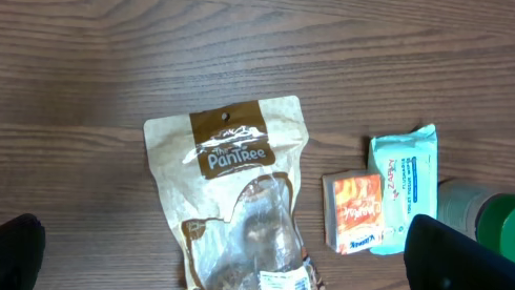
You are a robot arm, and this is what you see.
Q: how far are the fingertips from the snack packet at (223, 150)? (in cm) Answer: I estimate 21.4 centimetres.
